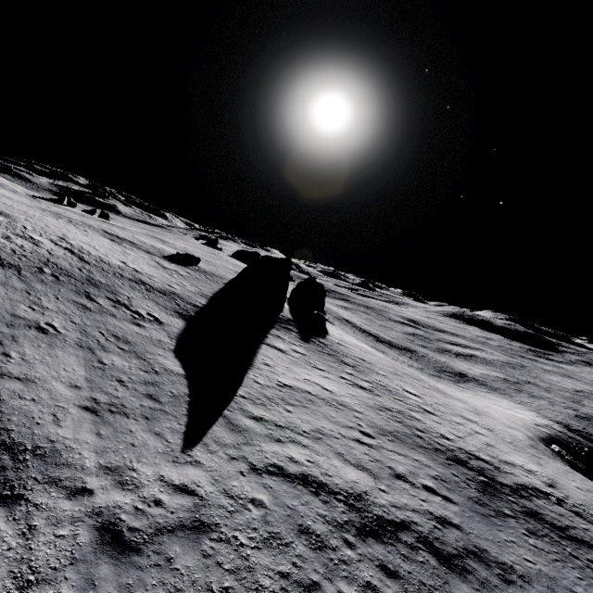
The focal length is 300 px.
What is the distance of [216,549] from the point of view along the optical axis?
22.4ft

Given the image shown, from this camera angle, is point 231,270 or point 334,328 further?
point 231,270

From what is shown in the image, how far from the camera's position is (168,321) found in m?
18.5

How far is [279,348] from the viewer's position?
2234 centimetres

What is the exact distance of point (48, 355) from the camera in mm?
10805

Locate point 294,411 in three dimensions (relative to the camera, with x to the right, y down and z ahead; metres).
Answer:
(-0.11, 5.52, 14.19)

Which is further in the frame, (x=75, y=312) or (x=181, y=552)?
(x=75, y=312)

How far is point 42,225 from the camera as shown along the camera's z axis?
24797 millimetres

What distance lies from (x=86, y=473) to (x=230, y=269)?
4633cm

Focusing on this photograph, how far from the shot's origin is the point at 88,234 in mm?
29703

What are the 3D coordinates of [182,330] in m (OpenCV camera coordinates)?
(-7.09, 2.10, 18.38)

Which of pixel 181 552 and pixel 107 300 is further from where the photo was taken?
pixel 107 300

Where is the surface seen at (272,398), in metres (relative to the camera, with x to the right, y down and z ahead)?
(-1.17, 5.06, 14.66)

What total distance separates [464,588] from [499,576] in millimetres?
1891

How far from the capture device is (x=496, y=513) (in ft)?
40.0

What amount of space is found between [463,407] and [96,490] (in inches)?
1144

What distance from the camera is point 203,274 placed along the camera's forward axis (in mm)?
36531

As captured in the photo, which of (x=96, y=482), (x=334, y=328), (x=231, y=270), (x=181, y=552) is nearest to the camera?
(x=181, y=552)

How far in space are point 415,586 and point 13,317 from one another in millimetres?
16352

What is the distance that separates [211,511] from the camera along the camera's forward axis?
7719 millimetres

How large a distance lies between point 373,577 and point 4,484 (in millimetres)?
8996

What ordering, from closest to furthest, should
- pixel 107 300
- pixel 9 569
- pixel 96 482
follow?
pixel 9 569, pixel 96 482, pixel 107 300

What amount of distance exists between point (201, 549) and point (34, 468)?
4.44 metres
